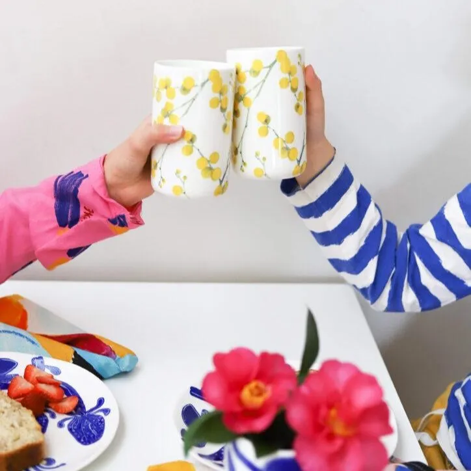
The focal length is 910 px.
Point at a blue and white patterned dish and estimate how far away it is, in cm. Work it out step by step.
Location: (216, 453)
Endpoints: (174, 421), (396, 439)
Size in pixels = √((396 − 174)² + (439 − 421)²) = 223 px
Real size ≈ 20.4 cm
Depth = focal length × real size / size in pixels = 910 × 20.4 / 223 = 83.2 cm
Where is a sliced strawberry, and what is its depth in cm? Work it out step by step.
Location: (35, 374)
Endpoints: (25, 373), (53, 376)
Size in pixels = √((53 − 25)² + (376 − 373)²) = 28 px
Real size ≈ 2.7 cm
Depth = focal length × real size / size in pixels = 910 × 2.7 / 28 = 87.8 cm
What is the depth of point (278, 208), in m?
1.159
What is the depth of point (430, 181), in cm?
116.6
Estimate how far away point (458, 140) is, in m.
1.145
